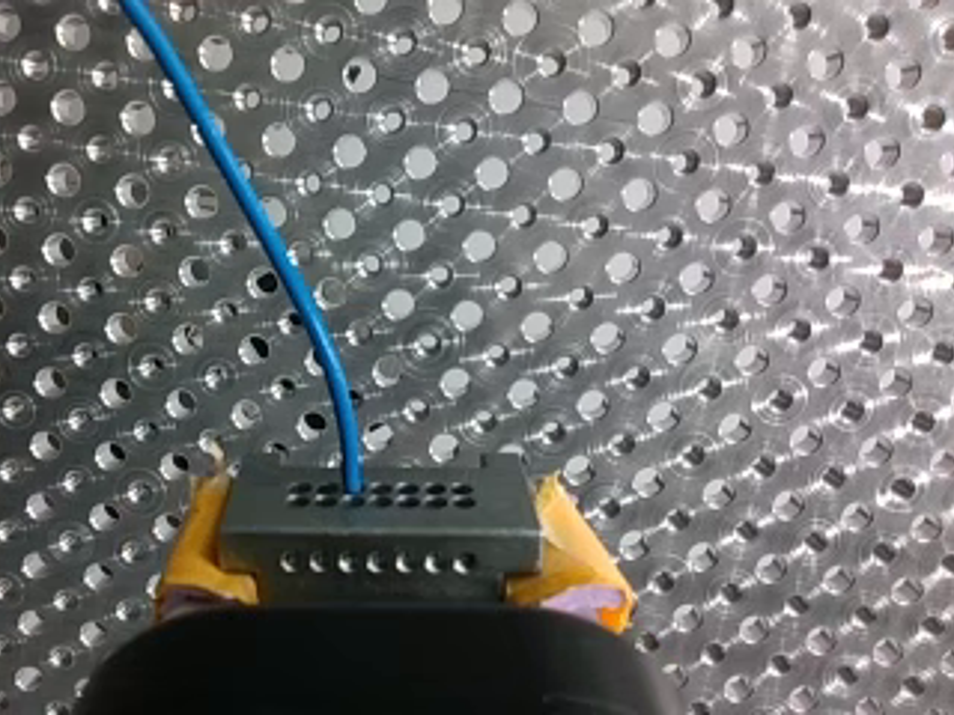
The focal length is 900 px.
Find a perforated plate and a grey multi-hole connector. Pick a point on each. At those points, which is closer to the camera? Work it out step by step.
Perforated plate: at (633, 207), depth ≈ 24.8 cm
Grey multi-hole connector: at (421, 540), depth ≈ 11.4 cm
Comparison: 11.4 < 24.8
Closer: grey multi-hole connector
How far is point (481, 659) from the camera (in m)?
0.077
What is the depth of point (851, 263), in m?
0.246
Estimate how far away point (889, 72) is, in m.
0.235
